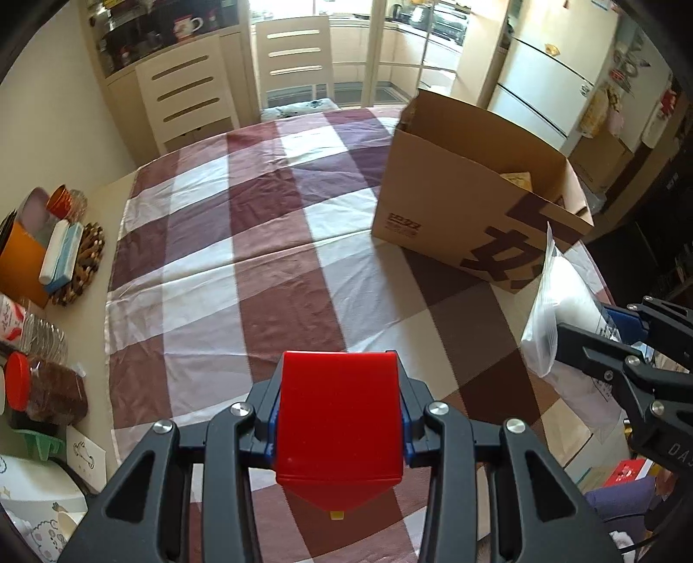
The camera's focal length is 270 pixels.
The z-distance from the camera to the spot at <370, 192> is 0.379 meters.
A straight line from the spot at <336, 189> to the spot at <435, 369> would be 0.283 meters long.
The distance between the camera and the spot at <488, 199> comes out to 0.206 meters.
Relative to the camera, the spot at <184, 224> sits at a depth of 0.342 meters.
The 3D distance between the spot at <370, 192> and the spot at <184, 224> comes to 0.283 meters.
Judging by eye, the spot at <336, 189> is 0.378 meters from the camera.
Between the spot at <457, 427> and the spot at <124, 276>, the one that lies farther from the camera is the spot at <124, 276>.
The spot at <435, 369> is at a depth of 0.270 meters.
